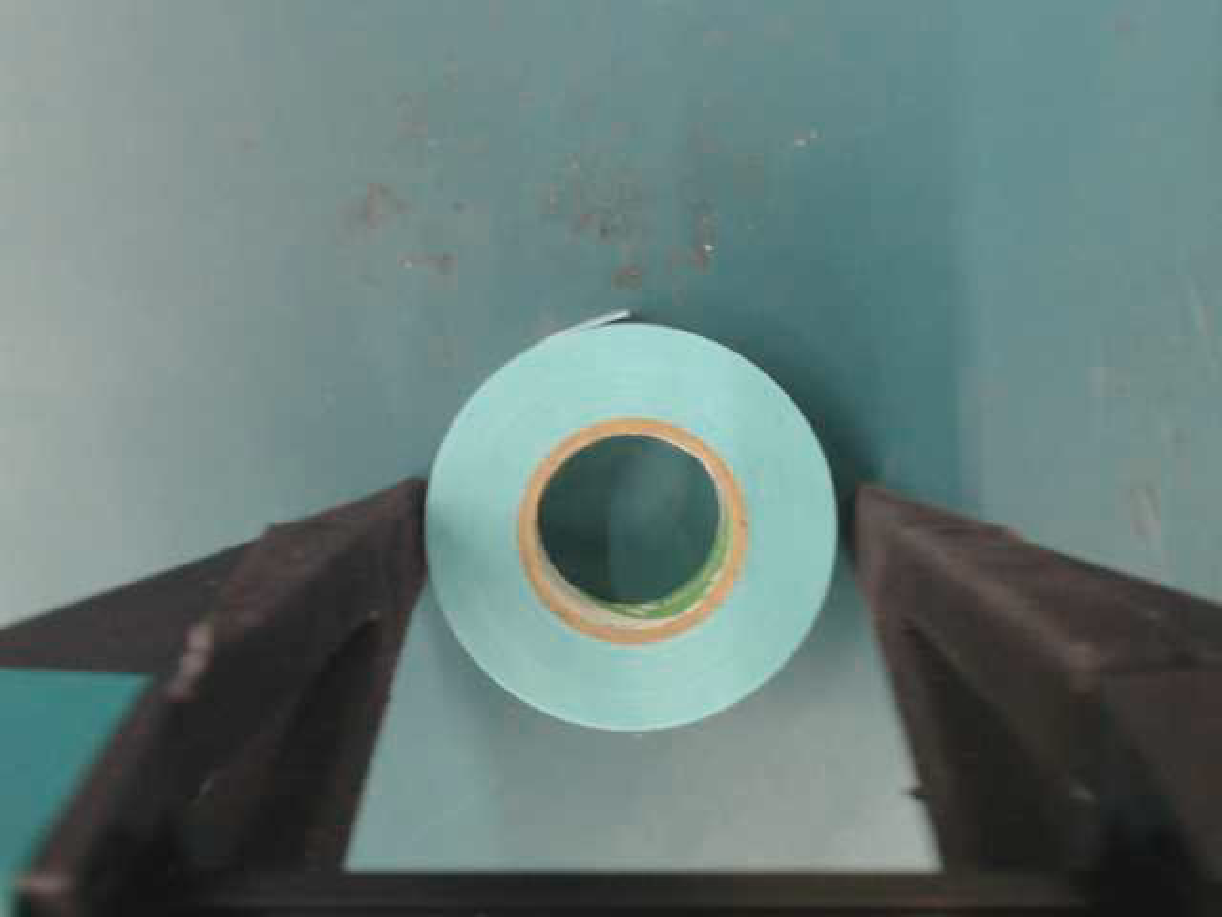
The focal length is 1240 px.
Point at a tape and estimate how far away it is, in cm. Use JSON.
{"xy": [669, 660], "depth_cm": 16.8}
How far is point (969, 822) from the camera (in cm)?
12.0
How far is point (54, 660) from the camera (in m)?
0.09
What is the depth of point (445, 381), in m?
0.17
